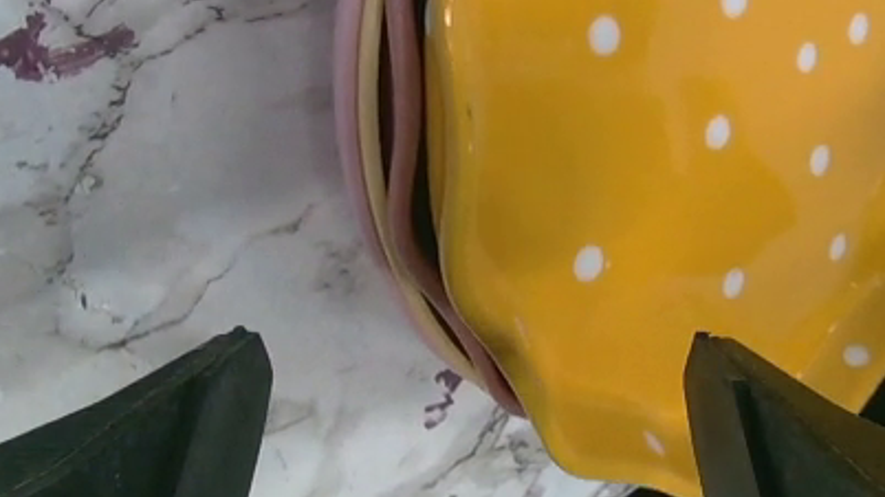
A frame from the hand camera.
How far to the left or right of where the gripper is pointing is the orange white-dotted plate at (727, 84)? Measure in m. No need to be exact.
Approximately 0.06 m to the right.
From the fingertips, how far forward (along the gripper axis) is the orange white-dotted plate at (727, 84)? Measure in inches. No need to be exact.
About 3 in along the axis.
